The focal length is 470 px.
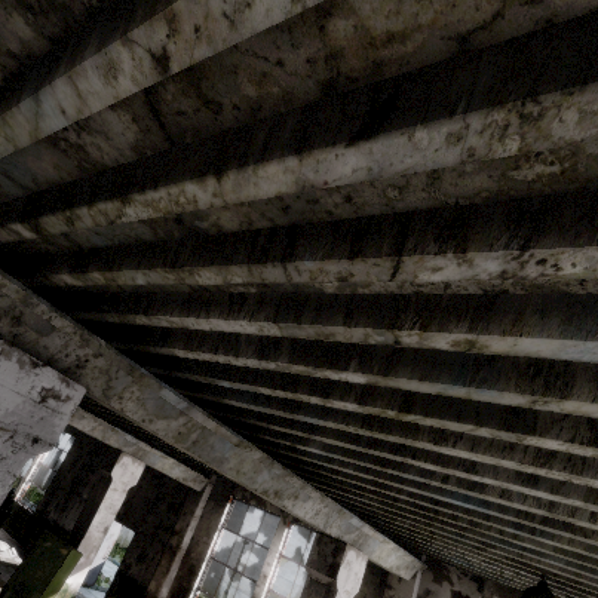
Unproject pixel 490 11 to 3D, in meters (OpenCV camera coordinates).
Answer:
(0.42, -0.65, 1.17)

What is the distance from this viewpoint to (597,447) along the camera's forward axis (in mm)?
2564

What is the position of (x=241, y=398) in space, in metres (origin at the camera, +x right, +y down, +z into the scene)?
(-0.59, 0.97, 4.57)

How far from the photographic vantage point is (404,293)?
2.27m

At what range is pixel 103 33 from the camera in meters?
1.42

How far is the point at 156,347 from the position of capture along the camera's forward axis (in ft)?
13.1

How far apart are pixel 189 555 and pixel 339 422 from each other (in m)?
10.6

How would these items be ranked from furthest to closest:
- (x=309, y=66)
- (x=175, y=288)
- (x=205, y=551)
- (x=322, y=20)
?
(x=205, y=551) > (x=175, y=288) > (x=309, y=66) > (x=322, y=20)

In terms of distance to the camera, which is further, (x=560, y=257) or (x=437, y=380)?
(x=437, y=380)

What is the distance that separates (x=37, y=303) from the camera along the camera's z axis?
334 cm

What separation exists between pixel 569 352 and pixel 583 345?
81mm

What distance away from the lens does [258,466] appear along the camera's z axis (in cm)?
557

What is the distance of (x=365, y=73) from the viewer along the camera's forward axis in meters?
1.39

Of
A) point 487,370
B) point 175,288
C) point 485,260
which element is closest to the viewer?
point 485,260

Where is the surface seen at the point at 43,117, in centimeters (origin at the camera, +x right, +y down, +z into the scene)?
(-100, -71, 176)

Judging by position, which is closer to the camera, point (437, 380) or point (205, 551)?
point (437, 380)

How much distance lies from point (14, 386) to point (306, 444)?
3037mm

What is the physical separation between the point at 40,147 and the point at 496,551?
6.67 metres

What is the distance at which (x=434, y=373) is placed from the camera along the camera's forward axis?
2602 millimetres

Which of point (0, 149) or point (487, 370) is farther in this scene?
point (487, 370)

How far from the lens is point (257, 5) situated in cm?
113

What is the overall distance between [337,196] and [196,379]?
3.02m

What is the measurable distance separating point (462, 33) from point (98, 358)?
139 inches
